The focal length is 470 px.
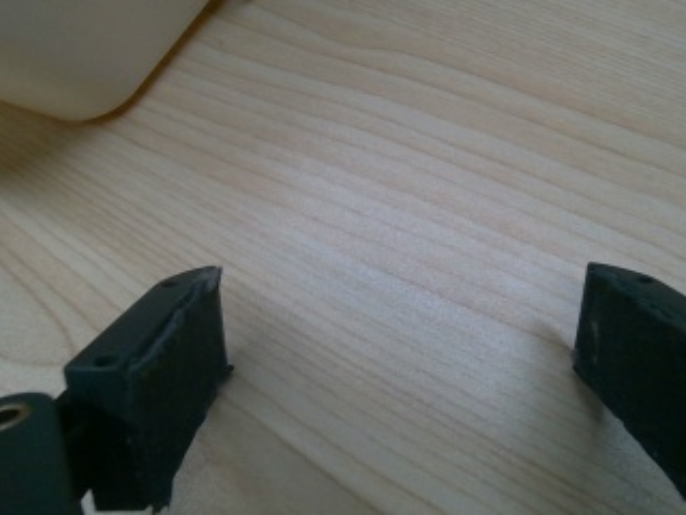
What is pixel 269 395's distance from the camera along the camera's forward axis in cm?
10.0

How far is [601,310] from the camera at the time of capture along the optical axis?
7.8cm

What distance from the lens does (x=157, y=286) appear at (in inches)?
3.11

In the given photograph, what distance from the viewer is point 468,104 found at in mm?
140

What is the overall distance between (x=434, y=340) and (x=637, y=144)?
0.087m

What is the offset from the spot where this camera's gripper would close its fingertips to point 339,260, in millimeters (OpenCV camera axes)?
(-14, -6, 3)

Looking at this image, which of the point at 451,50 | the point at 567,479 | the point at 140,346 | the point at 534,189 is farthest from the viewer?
the point at 451,50

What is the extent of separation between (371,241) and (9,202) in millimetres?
97

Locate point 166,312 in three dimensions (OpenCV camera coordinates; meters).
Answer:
(-0.027, 0.008, 0.071)

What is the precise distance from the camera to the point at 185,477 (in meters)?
0.093

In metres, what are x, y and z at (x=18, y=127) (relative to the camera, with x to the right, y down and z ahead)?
(-0.096, -0.038, 0.140)

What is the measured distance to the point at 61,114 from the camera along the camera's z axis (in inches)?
5.27

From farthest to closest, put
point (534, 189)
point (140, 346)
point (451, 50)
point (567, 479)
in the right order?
point (451, 50) > point (534, 189) > point (567, 479) > point (140, 346)

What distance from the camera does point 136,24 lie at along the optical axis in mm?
132

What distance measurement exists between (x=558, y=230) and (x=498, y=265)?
20mm

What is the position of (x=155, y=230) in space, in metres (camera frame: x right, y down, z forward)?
(-0.048, -0.007, 0.121)

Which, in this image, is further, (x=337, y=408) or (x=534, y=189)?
(x=534, y=189)

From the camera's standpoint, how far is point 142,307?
0.072 meters

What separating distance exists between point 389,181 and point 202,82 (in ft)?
0.228

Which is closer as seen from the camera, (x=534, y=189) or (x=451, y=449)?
(x=451, y=449)

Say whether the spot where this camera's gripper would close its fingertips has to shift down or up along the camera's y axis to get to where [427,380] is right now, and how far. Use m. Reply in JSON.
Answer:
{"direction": "down", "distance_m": 0.020}

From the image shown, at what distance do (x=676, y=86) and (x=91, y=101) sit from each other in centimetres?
17.6

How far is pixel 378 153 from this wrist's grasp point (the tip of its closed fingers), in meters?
0.041

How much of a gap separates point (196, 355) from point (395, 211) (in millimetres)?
65

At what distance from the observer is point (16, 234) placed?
12.2 centimetres

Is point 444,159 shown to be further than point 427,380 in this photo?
Yes

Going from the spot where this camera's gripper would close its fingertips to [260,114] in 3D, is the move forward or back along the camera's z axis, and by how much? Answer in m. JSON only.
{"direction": "forward", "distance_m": 0.028}
